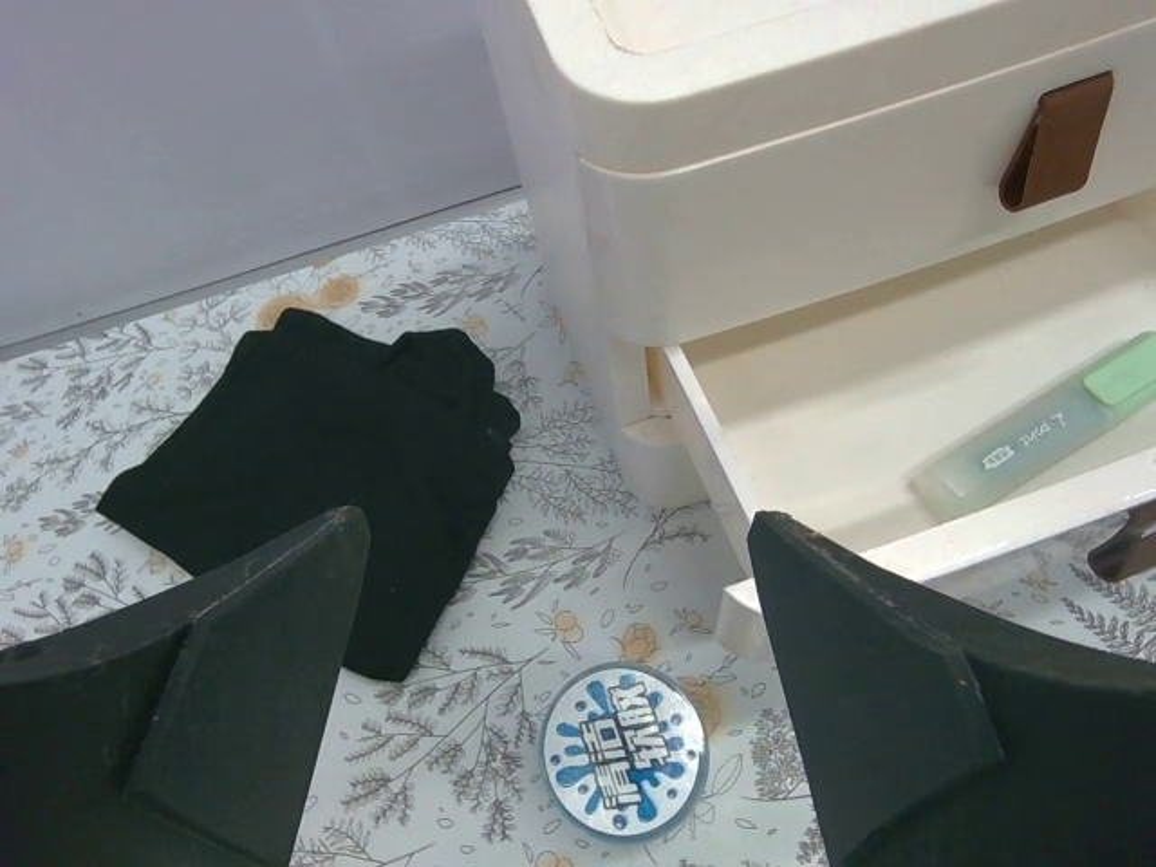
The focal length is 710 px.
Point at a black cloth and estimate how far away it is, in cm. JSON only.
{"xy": [322, 416], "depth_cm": 41.3}
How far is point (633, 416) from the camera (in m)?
0.31
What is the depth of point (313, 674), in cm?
12.1
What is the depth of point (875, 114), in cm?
17.9
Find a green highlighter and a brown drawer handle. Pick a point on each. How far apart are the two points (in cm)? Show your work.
Green highlighter: at (1034, 438), depth ~ 26.5 cm
Brown drawer handle: at (1053, 158), depth ~ 20.2 cm
Offset across the image ~ 8.8 cm
Depth offset = 26.5 - 20.2 = 6.3 cm
Straight-line distance = sqrt(offset across the image**2 + depth offset**2) = sqrt(8.8**2 + 6.3**2) = 10.8 cm
